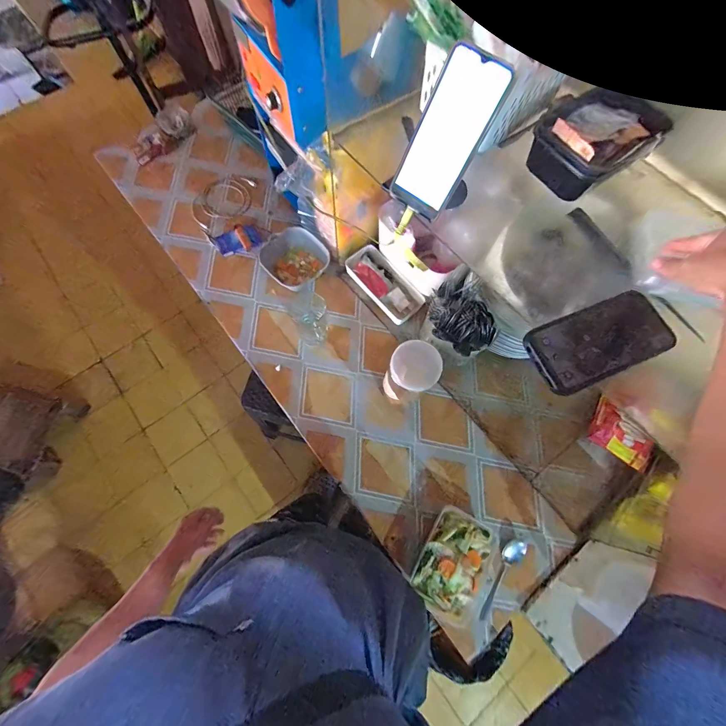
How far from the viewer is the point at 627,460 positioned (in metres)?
0.668

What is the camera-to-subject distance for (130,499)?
4.492ft

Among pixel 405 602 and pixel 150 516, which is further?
pixel 150 516

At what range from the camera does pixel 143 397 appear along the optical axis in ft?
5.081

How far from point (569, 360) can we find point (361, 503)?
1.567 ft

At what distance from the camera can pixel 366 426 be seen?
0.738 m

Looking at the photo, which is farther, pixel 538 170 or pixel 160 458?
pixel 160 458

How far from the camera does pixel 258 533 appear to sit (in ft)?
1.630

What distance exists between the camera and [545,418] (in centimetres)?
71.7

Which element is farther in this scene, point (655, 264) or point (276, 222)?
point (276, 222)

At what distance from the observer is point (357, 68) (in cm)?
53.4

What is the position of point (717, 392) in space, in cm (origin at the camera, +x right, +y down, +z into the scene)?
(29.0, 2.4, 26.7)

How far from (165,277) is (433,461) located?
5.589ft

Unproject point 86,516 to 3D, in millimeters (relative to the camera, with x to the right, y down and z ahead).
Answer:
(-1152, 640, 1360)

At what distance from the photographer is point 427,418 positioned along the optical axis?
2.401 ft

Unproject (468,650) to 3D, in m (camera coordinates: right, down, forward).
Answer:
(0.191, 0.523, 0.594)

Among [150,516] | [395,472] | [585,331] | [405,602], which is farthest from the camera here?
[150,516]

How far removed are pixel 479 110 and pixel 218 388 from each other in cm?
152.5

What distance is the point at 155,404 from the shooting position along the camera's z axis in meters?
1.546

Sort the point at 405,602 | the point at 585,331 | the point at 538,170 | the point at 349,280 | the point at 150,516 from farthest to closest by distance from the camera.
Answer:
the point at 150,516 → the point at 349,280 → the point at 538,170 → the point at 405,602 → the point at 585,331

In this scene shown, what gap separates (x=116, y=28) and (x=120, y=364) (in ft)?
4.752

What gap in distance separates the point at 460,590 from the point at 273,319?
2.184 feet

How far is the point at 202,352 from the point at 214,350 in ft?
0.204
